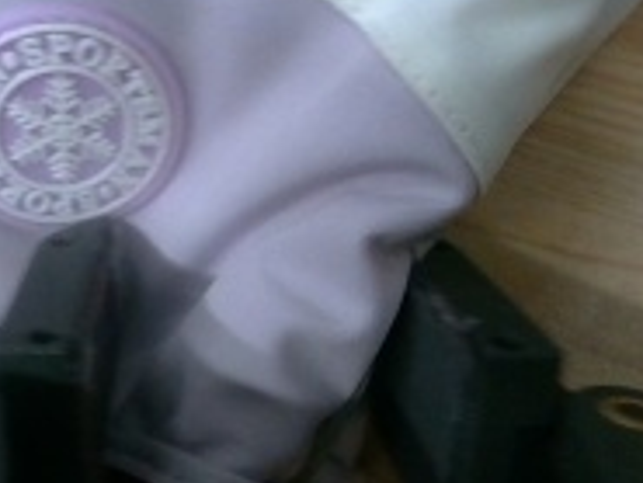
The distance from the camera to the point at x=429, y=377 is 0.083 m.
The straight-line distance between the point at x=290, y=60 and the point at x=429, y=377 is 0.036 m.
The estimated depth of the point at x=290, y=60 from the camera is 0.081 m.
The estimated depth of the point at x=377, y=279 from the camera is 0.084 m.
